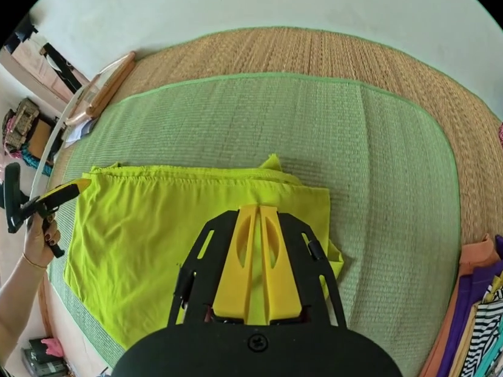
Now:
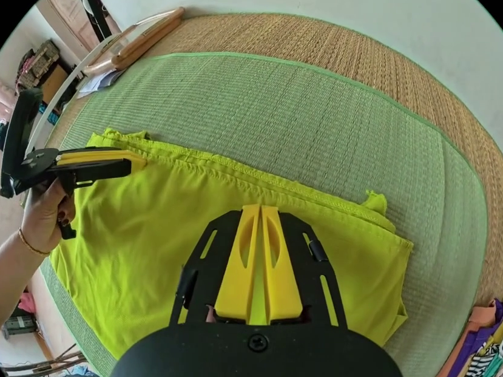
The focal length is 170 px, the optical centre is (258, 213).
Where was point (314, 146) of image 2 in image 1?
[228, 137]
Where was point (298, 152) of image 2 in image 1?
[216, 146]
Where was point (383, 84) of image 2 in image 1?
[293, 64]
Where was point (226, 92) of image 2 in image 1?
[166, 118]
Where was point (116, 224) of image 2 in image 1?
[105, 232]
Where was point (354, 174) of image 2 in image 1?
[262, 148]
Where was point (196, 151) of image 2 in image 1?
[149, 167]
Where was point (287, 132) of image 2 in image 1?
[208, 134]
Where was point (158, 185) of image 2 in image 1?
[129, 196]
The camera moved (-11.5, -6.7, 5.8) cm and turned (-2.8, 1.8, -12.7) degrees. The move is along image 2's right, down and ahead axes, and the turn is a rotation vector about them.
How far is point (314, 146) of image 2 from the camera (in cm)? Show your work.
Match in image 1: (228, 137)
Lens distortion: too large to triangulate
Estimated depth ≈ 23.3 cm
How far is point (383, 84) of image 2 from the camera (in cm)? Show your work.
Match in image 1: (293, 64)
Lens distortion: too large to triangulate
Estimated depth ≈ 24.4 cm
